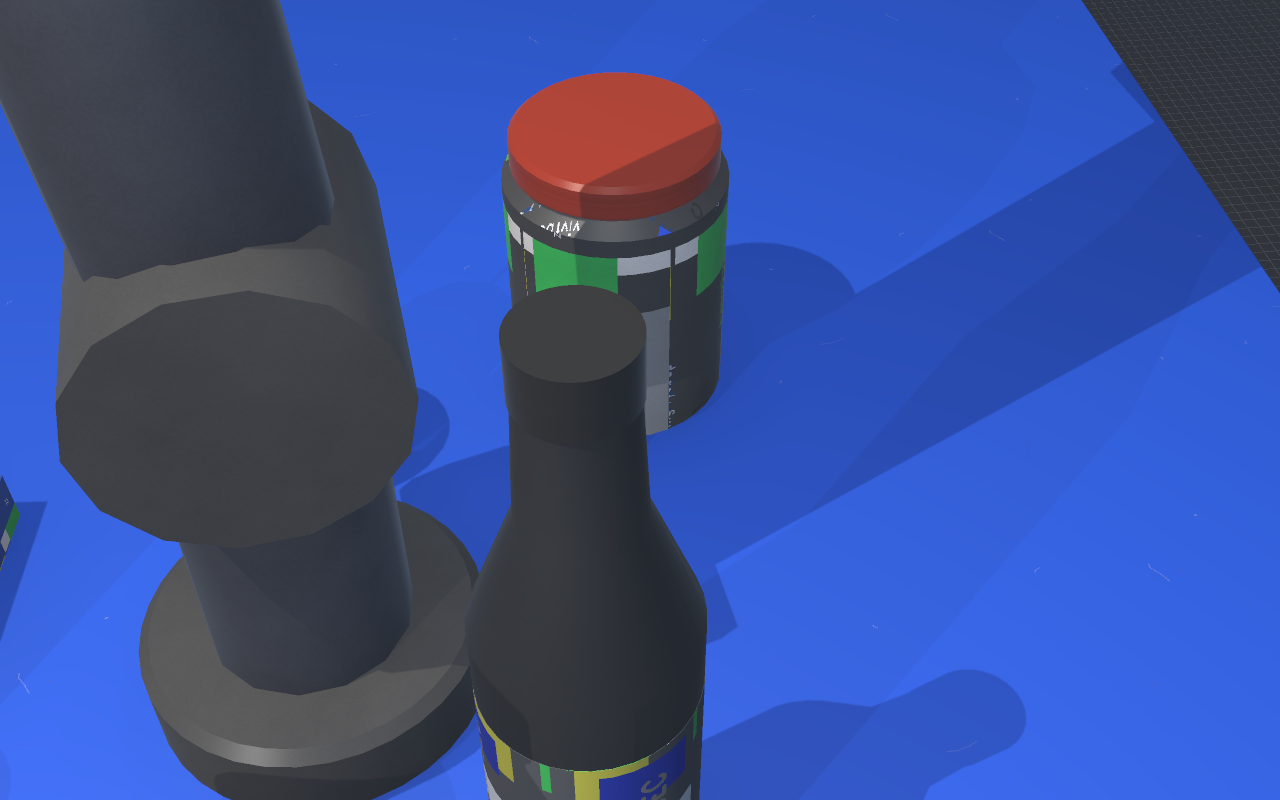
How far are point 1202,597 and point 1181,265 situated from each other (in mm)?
200

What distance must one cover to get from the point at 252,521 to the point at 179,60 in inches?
5.10

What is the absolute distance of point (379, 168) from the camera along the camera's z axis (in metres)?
0.733

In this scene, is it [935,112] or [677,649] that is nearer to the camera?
[677,649]

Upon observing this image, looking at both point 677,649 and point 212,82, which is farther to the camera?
point 677,649

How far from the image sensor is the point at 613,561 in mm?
322

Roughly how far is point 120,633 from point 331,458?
196 mm

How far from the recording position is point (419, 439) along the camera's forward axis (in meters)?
0.596

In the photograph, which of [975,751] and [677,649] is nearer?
[677,649]

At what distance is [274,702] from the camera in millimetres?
463

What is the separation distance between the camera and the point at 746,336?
0.641m

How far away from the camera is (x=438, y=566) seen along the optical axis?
1.649 ft

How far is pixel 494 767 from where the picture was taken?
1.232 feet

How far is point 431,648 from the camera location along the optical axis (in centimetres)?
47.8

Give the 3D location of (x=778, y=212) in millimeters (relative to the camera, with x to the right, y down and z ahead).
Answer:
(67, -91, 706)

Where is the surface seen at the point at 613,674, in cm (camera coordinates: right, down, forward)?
(-0.6, 6.3, 33.4)

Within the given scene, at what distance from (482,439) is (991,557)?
0.208 metres
